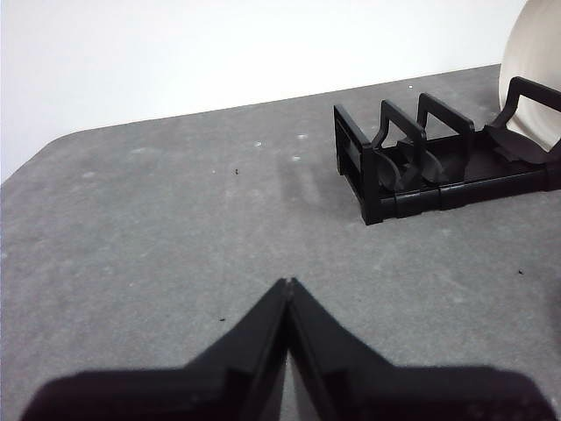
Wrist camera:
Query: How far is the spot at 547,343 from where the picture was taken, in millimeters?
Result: 240 mm.
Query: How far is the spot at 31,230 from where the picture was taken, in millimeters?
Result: 448 mm.
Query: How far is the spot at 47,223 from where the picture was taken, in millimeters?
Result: 457 mm.
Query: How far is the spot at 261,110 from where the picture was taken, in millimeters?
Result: 702 mm.
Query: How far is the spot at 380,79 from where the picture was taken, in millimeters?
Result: 742 mm.
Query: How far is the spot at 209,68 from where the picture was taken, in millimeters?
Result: 708 mm.
